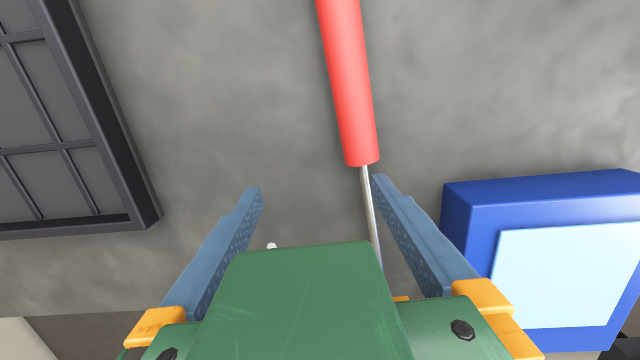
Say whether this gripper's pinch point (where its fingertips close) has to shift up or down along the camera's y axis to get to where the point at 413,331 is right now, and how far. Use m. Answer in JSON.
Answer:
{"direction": "down", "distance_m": 0.026}

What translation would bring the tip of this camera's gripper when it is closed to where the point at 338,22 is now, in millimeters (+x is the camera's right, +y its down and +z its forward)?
(13, -98, -38)

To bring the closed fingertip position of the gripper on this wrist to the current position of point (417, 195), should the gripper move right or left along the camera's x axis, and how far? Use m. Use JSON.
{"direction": "right", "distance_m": 0.087}

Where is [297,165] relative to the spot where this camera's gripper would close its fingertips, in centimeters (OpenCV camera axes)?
(-1.6, -2.0, 2.1)

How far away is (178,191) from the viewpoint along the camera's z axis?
20.2 centimetres

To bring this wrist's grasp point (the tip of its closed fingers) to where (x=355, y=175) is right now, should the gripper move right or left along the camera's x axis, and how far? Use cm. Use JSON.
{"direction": "right", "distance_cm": 3.3}

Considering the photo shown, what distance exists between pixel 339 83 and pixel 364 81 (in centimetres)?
1.6

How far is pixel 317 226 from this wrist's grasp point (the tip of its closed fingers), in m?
0.056

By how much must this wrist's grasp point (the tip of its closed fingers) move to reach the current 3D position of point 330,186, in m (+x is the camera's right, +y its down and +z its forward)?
(0.012, -0.002, 0.027)

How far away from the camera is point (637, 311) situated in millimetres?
1236

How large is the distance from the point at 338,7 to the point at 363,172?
0.104 metres

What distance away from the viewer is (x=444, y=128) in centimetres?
17.5

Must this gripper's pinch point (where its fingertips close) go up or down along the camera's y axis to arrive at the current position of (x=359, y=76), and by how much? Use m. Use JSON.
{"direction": "up", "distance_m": 0.072}

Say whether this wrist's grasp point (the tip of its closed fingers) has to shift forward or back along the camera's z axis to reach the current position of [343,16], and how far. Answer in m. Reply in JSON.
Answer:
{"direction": "back", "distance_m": 0.040}

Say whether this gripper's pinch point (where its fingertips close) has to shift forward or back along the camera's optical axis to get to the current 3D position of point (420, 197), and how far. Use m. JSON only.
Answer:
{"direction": "forward", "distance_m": 0.029}

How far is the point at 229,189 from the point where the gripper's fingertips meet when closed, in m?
0.083

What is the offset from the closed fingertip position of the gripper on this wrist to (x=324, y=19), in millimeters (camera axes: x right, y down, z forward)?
(5, -102, -36)

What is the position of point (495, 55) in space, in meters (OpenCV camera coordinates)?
(0.121, -0.086, 0.156)

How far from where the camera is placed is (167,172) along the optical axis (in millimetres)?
195
